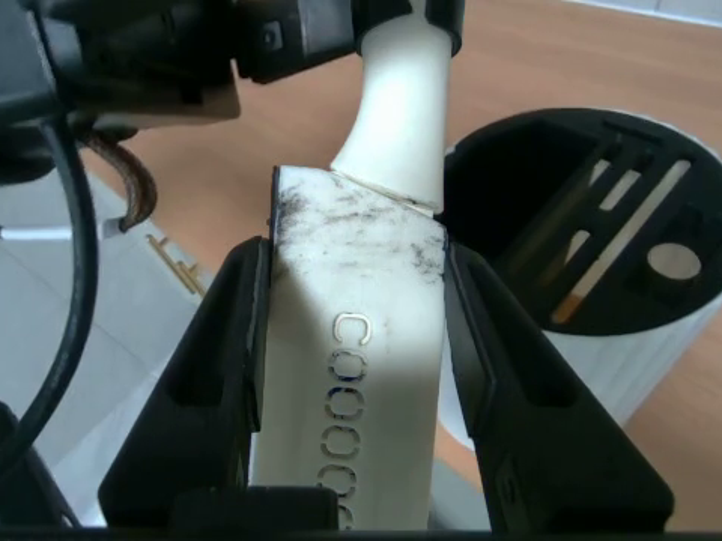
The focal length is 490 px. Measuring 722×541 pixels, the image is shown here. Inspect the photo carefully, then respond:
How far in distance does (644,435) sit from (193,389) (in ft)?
1.23

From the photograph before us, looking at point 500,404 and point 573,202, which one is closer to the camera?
point 500,404

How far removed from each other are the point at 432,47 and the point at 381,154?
3.2 cm

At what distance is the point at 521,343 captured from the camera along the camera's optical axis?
0.323 ft

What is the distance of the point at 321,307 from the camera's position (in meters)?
0.12

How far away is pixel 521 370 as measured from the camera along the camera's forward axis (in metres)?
0.10

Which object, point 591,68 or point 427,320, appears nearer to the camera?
point 427,320

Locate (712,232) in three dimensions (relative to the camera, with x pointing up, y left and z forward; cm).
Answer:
(1.7, -15.8, 23.4)

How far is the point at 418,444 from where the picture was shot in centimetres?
12.1

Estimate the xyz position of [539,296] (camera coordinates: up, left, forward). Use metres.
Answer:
(-0.012, -0.079, 0.226)

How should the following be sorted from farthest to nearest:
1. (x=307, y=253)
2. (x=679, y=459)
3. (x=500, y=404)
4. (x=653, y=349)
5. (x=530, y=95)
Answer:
(x=530, y=95) → (x=679, y=459) → (x=653, y=349) → (x=307, y=253) → (x=500, y=404)

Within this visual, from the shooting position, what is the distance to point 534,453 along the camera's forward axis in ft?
0.25

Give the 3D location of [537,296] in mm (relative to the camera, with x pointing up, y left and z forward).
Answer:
(-12, -78, 226)

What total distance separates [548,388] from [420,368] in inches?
1.44

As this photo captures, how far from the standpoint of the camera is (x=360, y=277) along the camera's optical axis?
12.2 cm

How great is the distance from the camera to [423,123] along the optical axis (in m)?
0.13

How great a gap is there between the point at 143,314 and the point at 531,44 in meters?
1.01

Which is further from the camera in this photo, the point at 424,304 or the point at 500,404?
the point at 424,304

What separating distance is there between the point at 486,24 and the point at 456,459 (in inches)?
23.98

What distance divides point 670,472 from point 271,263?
1.155 ft

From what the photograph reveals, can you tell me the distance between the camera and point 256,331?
100mm

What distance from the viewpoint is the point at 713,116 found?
0.54 metres

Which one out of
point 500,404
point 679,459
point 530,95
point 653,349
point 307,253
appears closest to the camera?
point 500,404
